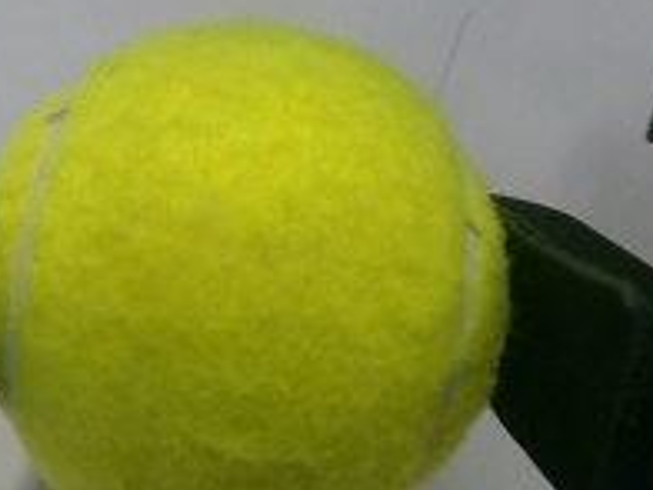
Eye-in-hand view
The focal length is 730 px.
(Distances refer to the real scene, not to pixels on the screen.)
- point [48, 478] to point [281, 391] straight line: 1.2 inches
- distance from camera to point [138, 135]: 2.4 inches
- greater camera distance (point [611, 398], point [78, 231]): point [611, 398]
